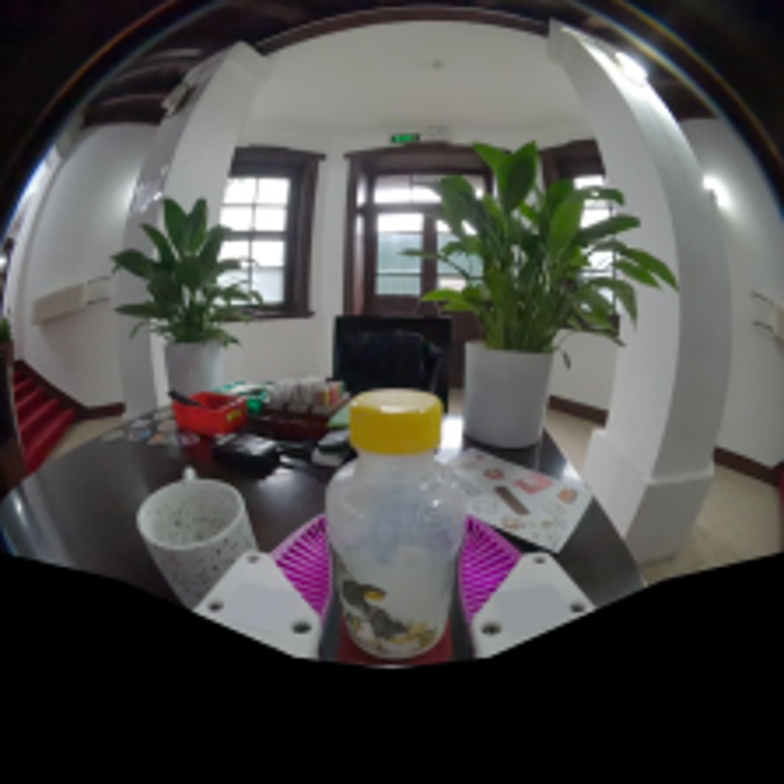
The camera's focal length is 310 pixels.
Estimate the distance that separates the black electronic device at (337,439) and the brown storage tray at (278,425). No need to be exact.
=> 0.13 metres
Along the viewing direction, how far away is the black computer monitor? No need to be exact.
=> 1.05 metres
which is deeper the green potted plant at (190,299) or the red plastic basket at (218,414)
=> The green potted plant
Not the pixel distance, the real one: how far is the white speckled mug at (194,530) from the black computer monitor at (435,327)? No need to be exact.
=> 0.96 metres
